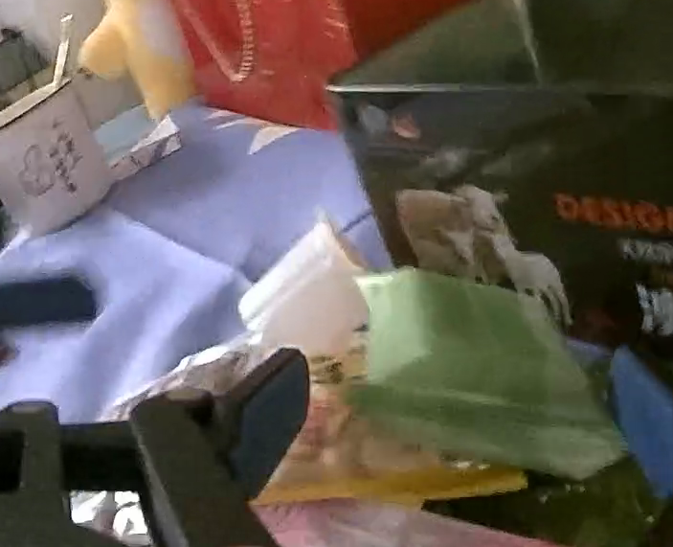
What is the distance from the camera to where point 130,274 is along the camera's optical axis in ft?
1.192

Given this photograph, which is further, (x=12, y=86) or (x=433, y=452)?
(x=12, y=86)

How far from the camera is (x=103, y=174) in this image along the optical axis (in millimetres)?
486

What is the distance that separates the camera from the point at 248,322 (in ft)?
0.813

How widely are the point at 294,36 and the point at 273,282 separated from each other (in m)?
0.202

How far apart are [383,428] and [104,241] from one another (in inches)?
11.79

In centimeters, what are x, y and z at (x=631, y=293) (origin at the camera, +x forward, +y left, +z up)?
(17.8, -7.8, -0.6)

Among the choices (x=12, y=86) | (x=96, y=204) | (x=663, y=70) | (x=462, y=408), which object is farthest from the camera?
(x=12, y=86)

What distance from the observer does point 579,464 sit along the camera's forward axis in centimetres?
13.6

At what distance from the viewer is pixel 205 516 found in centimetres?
7.0

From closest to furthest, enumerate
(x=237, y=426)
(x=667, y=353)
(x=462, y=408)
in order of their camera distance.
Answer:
1. (x=237, y=426)
2. (x=462, y=408)
3. (x=667, y=353)

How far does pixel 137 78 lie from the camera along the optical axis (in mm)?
570

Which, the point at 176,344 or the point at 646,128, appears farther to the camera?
the point at 176,344

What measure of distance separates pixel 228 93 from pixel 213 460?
43.8 centimetres

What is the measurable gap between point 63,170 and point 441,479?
15.44 inches

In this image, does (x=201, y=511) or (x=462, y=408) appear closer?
(x=201, y=511)

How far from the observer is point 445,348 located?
14.9 centimetres

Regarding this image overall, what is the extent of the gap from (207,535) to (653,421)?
0.219 feet

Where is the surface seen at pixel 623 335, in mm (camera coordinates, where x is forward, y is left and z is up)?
(190, -80, -19)

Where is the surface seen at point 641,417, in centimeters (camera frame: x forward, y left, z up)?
(10.2, -4.6, -2.3)

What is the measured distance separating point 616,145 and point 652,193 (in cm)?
1.4

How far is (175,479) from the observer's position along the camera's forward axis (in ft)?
0.254

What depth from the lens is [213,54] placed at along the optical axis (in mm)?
469
